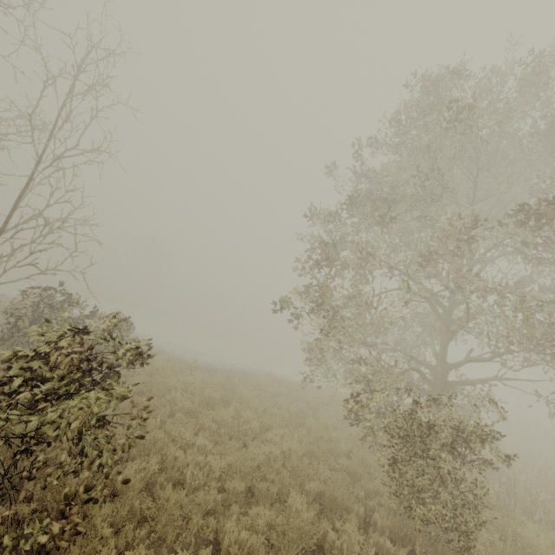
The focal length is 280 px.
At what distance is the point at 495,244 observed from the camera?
8.77 metres

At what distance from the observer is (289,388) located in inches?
626

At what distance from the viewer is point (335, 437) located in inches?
368

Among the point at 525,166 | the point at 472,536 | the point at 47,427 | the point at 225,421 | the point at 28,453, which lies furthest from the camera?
the point at 525,166

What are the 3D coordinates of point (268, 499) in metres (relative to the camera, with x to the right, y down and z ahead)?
(-0.18, 4.42, 5.54)

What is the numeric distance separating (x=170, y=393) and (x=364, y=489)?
658cm

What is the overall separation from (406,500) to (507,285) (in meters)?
5.50

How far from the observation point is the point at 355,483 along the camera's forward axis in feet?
23.2

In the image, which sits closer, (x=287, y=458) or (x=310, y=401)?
(x=287, y=458)

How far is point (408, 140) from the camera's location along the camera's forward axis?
30.4 feet

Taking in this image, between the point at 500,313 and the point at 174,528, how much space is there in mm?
8832

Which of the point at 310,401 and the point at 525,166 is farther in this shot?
the point at 310,401

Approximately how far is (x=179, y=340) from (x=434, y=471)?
25818mm

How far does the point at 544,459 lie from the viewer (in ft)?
48.3

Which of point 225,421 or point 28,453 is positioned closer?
point 28,453

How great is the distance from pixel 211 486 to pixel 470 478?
8.39 meters

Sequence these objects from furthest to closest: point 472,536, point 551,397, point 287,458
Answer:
point 551,397
point 287,458
point 472,536

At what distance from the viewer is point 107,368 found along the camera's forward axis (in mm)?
4355

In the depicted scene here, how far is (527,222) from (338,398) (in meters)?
13.1
